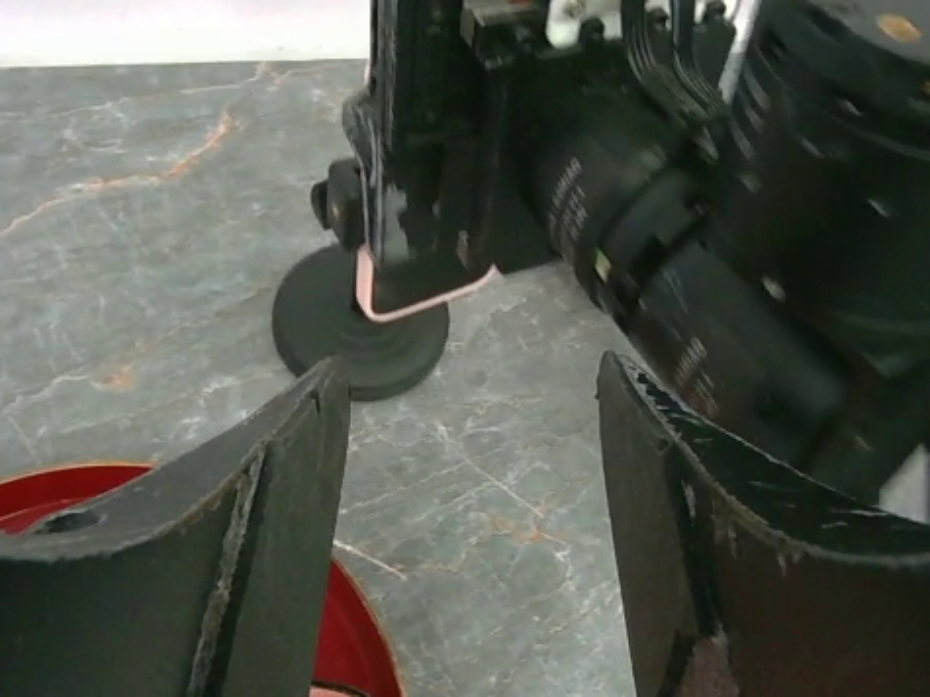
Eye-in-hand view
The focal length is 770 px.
> Tell me whether the jaws would still fall short of the phone stand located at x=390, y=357 once pushed 0.1 m along their axis. True or false?
true
> Give the straight-line distance between the red tray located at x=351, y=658 and the tool tip. In m, please.
0.297 m
